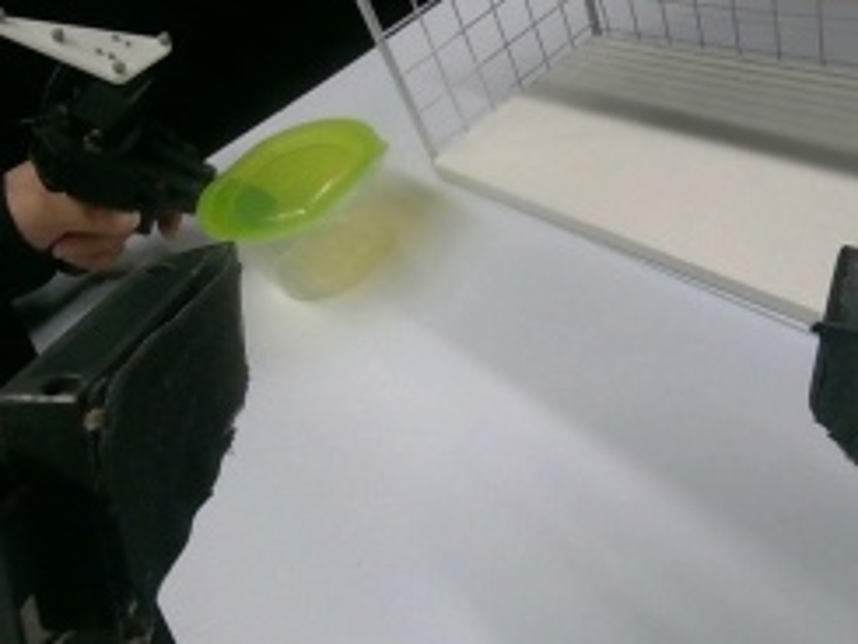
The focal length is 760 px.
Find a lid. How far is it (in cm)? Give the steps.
Location: (299, 173)
Edge pixels: (219, 236), (361, 123)
Size in the image = √((361 − 219)² + (236 − 123)²) = 181 px
Physical size ≈ 10.0 cm
Distance from the camera = focal length × physical size / size in the image = 760 × 10.0 / 181 = 42.0 cm
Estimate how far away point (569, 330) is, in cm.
34.1
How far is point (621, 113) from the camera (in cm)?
42.9
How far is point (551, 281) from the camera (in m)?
0.368
